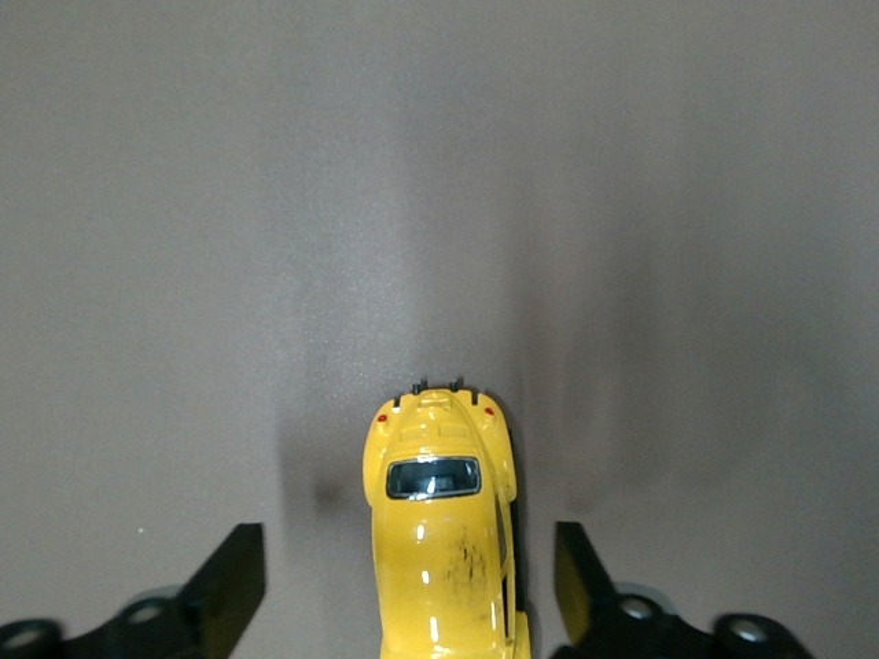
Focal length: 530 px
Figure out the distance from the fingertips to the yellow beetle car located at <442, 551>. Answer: around 2.2 centimetres
